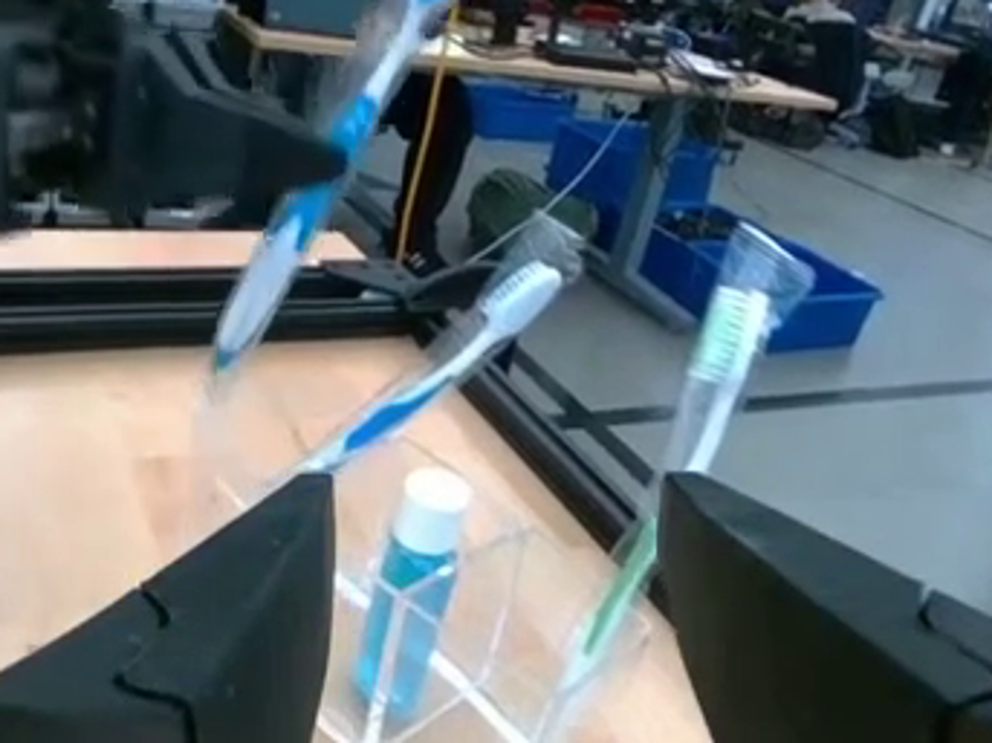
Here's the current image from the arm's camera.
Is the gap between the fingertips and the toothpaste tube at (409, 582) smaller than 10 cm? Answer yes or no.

No

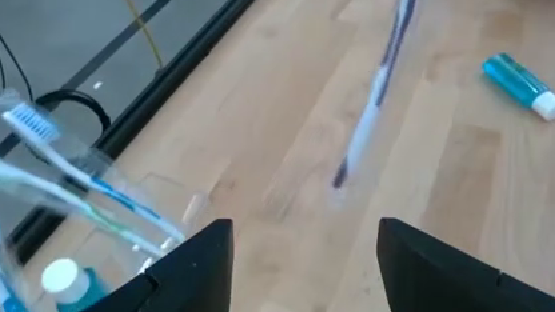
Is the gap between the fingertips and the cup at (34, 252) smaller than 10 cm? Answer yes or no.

No

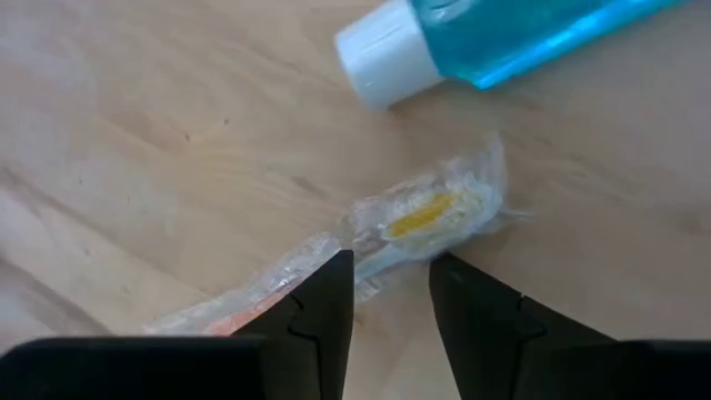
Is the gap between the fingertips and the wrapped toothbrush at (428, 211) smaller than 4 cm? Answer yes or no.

Yes

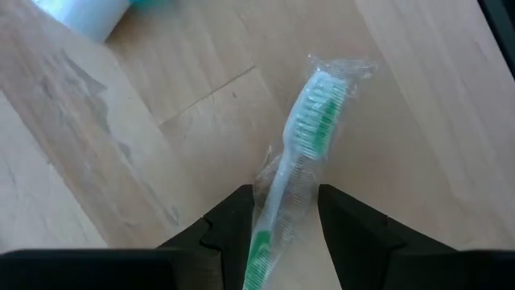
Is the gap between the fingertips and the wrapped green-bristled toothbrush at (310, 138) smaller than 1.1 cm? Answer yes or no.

No

